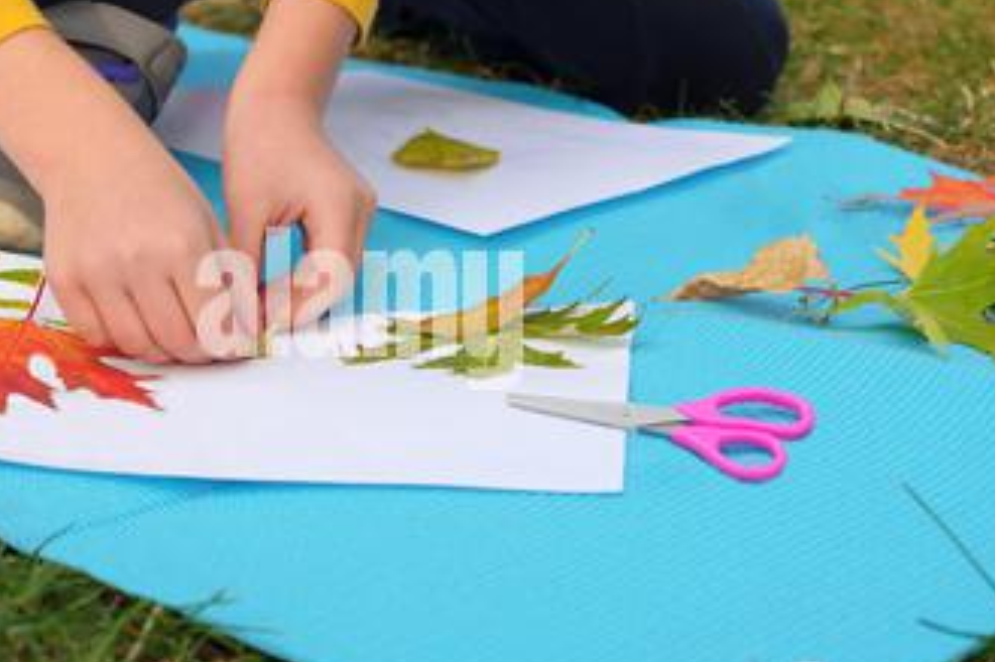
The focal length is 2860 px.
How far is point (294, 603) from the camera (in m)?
0.856
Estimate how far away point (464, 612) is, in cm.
85.0
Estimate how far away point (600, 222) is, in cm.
114.4
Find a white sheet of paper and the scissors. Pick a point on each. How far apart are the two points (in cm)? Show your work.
White sheet of paper: pixel (213, 406), depth ≈ 94.7 cm
Scissors: pixel (700, 424), depth ≈ 93.5 cm
Offset in the image plane ≈ 16.0 cm
Depth offset = 94.7 − 93.5 = 1.2 cm
Total distance = √(offset in the image plane² + depth offset²) = √(16.0² + 1.2²) = 16.0 cm
